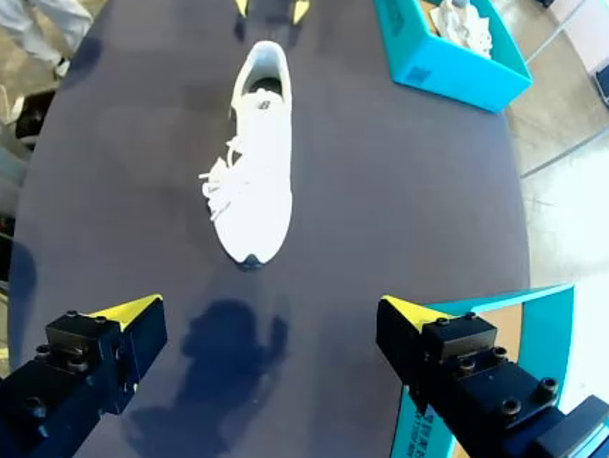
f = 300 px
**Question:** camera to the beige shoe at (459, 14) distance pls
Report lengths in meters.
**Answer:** around 0.488 meters

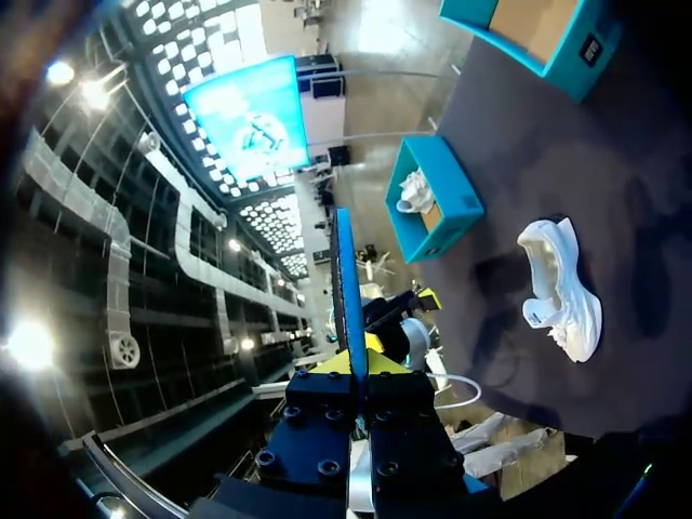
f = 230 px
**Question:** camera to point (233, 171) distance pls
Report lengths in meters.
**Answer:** around 1.472 meters

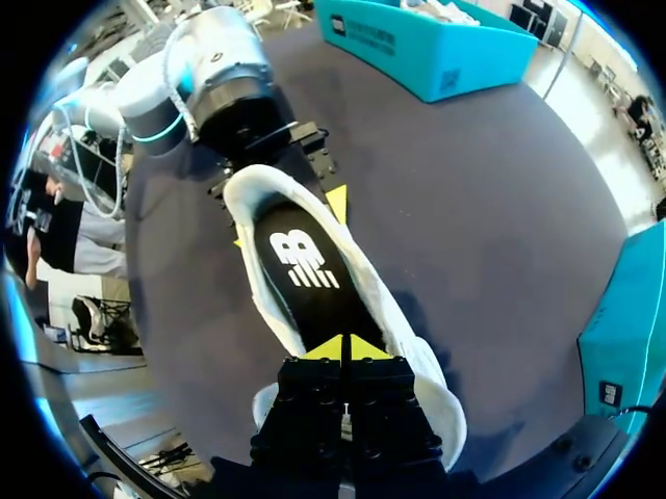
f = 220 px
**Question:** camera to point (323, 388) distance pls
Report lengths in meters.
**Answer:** around 0.070 meters

